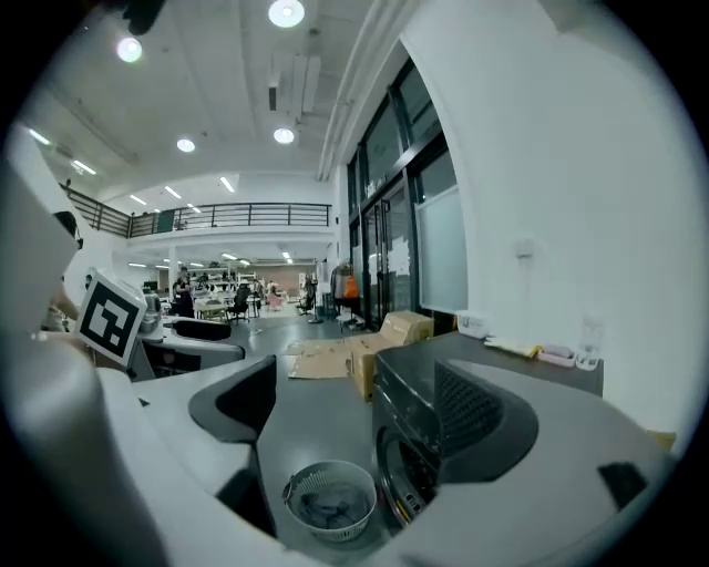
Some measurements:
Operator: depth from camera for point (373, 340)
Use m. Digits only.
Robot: 1.608
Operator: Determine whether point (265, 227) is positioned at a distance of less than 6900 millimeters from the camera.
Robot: Yes
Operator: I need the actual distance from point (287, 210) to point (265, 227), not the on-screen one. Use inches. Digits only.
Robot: 33.8
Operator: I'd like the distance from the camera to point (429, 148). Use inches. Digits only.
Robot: 59.1
